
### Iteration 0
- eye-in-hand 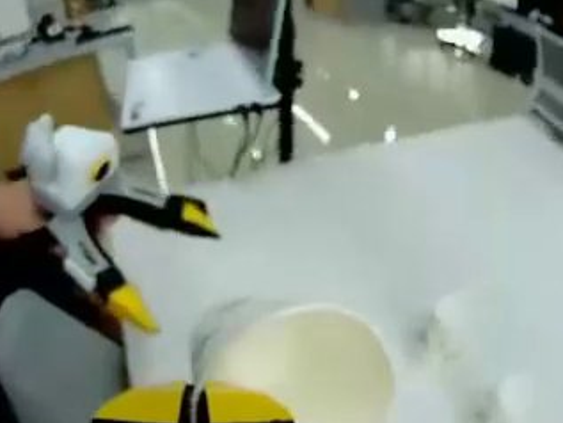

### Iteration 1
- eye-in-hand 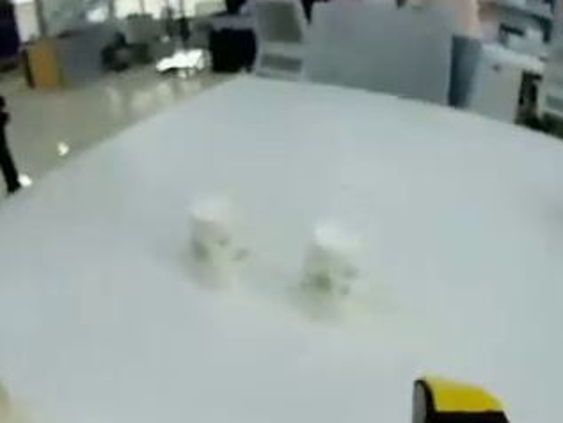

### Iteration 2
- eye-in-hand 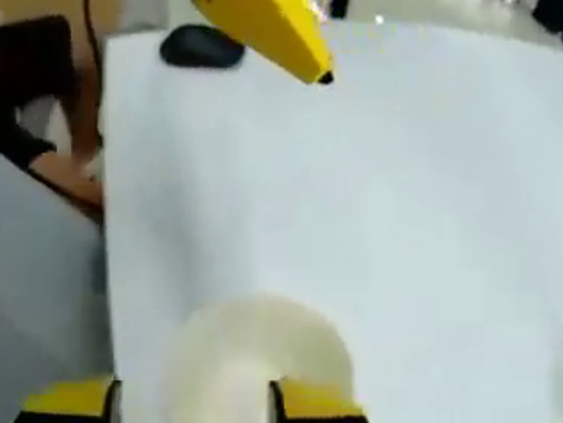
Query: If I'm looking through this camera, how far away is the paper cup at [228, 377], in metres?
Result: 0.22 meters.
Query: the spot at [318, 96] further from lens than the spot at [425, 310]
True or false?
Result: True.
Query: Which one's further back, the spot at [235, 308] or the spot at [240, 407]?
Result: The spot at [235, 308].
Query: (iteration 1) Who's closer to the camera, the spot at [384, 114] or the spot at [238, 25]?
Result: The spot at [384, 114].
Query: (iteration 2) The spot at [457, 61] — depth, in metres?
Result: 0.50 meters.
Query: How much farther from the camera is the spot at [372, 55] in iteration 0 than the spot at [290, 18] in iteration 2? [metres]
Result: 3.61 meters.
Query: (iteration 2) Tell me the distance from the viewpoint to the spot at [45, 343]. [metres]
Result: 0.19 meters.
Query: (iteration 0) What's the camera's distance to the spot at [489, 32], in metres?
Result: 3.98 meters.
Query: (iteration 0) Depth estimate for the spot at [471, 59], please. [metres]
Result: 4.00 meters.
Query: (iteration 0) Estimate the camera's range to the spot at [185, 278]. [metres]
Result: 0.51 meters.
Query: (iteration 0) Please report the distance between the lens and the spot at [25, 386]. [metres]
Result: 0.25 meters.
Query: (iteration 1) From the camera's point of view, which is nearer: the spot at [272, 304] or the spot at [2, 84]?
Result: The spot at [272, 304].
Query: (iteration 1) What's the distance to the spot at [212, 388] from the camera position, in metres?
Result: 0.28 meters.
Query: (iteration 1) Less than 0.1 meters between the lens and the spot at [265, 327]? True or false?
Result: False.
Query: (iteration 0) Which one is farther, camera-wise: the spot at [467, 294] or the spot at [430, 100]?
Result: The spot at [430, 100].
